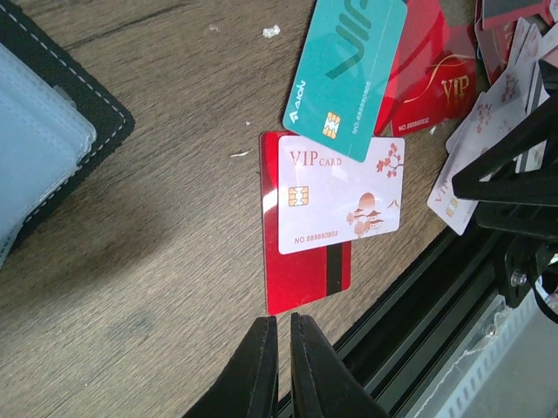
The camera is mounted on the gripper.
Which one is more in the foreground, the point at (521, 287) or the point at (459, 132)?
the point at (459, 132)
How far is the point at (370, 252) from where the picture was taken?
19.6 cm
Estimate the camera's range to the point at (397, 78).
18.2 cm
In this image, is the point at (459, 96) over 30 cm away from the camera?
no
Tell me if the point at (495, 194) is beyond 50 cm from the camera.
no
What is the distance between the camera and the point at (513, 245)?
27.5 cm
